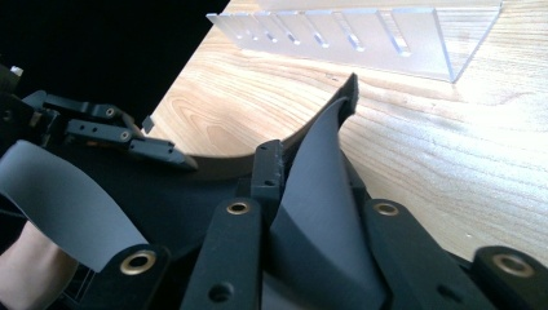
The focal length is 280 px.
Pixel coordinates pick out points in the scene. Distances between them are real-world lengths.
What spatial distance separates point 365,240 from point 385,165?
5.48 inches

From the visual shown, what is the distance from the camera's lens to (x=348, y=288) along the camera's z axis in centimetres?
6.2

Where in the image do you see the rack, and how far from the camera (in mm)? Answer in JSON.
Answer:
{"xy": [361, 39], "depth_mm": 209}

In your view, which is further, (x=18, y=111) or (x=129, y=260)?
(x=18, y=111)

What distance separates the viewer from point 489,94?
0.174 metres

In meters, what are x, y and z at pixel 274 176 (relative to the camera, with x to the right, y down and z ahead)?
(0.000, 0.007, 0.088)

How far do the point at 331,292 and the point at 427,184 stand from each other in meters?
0.140

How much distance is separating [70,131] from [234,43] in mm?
267

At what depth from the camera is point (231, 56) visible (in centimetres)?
41.6

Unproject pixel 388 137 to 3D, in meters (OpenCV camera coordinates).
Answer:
(0.084, -0.013, 0.205)

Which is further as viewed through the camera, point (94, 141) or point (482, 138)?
point (94, 141)

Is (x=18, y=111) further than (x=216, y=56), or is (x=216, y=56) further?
(x=216, y=56)

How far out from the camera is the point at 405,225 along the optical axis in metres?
0.070

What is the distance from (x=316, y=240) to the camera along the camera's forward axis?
0.070 metres

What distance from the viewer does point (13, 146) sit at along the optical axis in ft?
0.539

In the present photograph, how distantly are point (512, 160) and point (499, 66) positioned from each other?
6.6 centimetres

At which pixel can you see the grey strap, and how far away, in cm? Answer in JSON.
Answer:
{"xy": [58, 194], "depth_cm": 16.1}

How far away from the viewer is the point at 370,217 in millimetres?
74

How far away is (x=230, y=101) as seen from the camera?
0.366m

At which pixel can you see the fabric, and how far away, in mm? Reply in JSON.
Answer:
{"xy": [323, 218], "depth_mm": 73}
